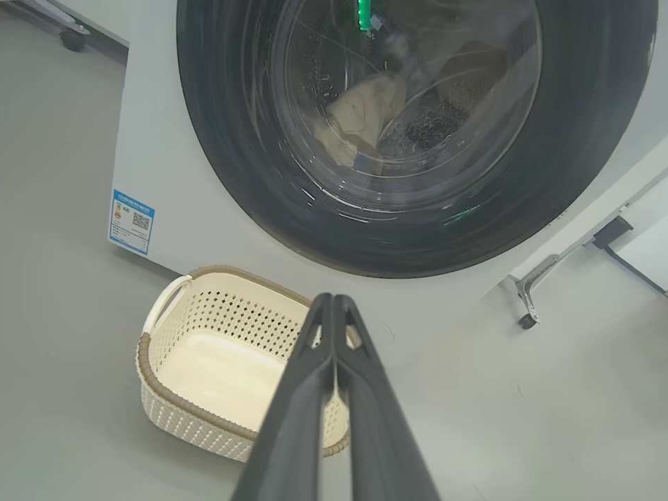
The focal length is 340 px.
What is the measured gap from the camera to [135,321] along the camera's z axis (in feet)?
1.518

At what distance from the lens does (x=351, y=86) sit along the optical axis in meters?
0.471

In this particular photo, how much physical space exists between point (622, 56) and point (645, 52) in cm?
1.7

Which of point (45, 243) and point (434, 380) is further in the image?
point (434, 380)

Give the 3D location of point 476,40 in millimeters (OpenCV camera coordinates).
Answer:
(160, -235, 385)

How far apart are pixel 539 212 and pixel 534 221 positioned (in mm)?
12

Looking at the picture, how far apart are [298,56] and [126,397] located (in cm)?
45.8

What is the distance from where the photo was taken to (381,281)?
508mm

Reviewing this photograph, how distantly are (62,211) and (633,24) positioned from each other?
0.696m

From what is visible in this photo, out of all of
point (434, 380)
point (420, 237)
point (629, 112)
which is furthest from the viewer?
point (434, 380)

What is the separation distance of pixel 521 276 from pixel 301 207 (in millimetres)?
1055

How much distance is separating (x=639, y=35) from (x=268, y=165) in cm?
37.5

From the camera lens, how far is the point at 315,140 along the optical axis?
43.5cm

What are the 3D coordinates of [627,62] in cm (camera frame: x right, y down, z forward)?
(26.6, -17.1, 30.4)

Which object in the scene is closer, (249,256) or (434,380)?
(249,256)

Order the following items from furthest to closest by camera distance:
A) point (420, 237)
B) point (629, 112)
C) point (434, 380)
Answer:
point (434, 380), point (420, 237), point (629, 112)

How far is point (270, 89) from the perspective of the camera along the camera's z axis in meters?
0.396

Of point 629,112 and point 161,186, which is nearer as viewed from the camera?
point 629,112

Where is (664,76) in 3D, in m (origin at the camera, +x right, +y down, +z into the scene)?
(0.319, -0.168, 0.320)

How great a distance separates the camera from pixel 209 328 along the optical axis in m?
0.520

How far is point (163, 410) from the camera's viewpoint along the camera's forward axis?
0.322 meters

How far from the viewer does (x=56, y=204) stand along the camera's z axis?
0.483 meters

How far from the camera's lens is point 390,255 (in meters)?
0.450
